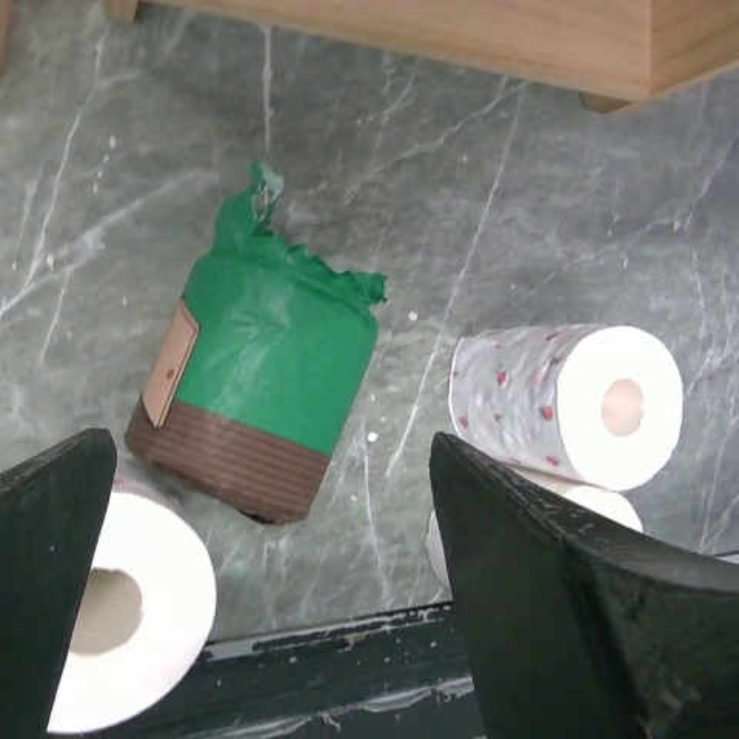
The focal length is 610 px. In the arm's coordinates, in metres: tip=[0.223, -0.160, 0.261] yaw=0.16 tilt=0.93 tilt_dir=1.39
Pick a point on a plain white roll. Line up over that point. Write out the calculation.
Plain white roll: pixel (143, 627)
Going straight down, the gripper lands at: (165, 408)
Offset right in the picture ≈ -0.016 m
Offset up in the picture ≈ -0.098 m
Picture right, in the arm's axes = (cos(yaw), sin(yaw)) = (cos(0.16), sin(0.16)) = (0.987, 0.159)
Picture up, in the arm's axes = (-sin(yaw), cos(yaw)) = (-0.159, 0.987)
Move = offset right × picture right + offset up × picture up = -0.016 × (0.987, 0.159) + (-0.098) × (-0.159, 0.987) = (0.000, -0.099) m
New position = tip + move = (0.223, -0.160) + (0.000, -0.099) = (0.223, -0.259) m
Distance to move = √(0.000² + (-0.099)²) = 0.099 m
Already lined up (within 0.02 m)? 0.099 ≥ 0.02, so no
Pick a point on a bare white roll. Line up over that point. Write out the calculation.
Bare white roll: pixel (567, 401)
Going straight down, the gripper lands at: (165, 408)
Offset right in the picture ≈ 0.233 m
Offset up in the picture ≈ 0.001 m
Picture right, in the arm's axes = (cos(yaw), sin(yaw)) = (cos(0.16), sin(0.16)) = (0.987, 0.159)
Picture up, in the arm's axes = (-sin(yaw), cos(yaw)) = (-0.159, 0.987)
Move = offset right × picture right + offset up × picture up = 0.233 × (0.987, 0.159) + 0.001 × (-0.159, 0.987) = (0.230, 0.038) m
New position = tip + move = (0.223, -0.160) + (0.230, 0.038) = (0.453, -0.122) m
Distance to move = √(0.230² + 0.038²) = 0.233 m
Already lined up (within 0.02 m)? 0.233 ≥ 0.02, so no
